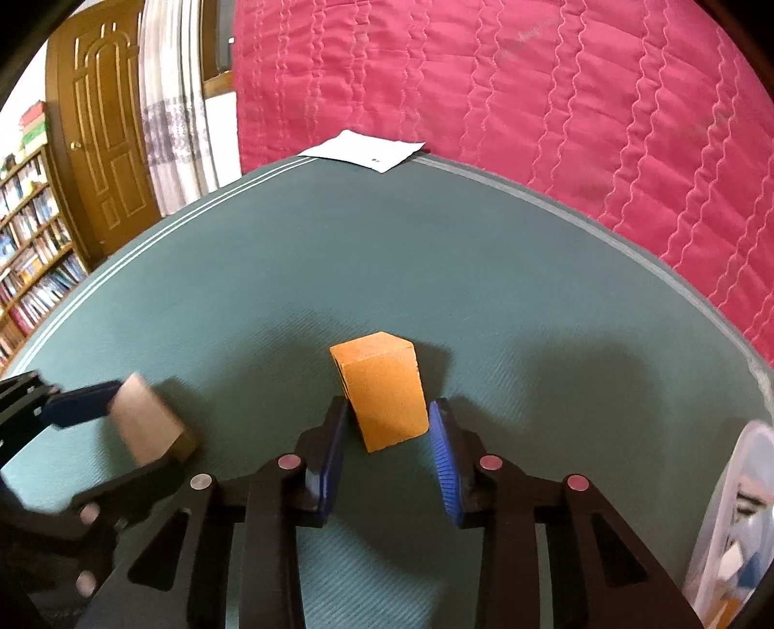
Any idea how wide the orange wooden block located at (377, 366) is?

My estimate is 2.8 cm.

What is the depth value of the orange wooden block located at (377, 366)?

Maybe 11.1 cm.

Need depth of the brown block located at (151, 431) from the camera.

9.0 cm, roughly.

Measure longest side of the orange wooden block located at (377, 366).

My estimate is 4.7 cm.

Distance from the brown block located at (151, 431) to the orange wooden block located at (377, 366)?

About 10.2 cm apart.

